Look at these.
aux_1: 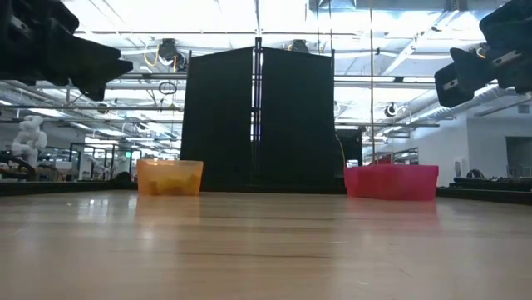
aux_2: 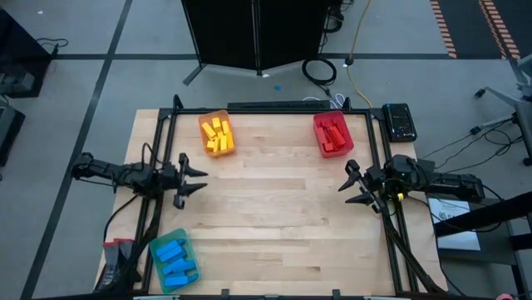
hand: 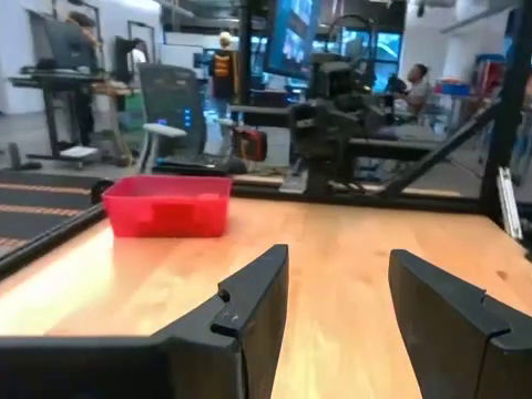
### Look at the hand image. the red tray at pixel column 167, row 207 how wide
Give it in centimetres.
19.3 centimetres

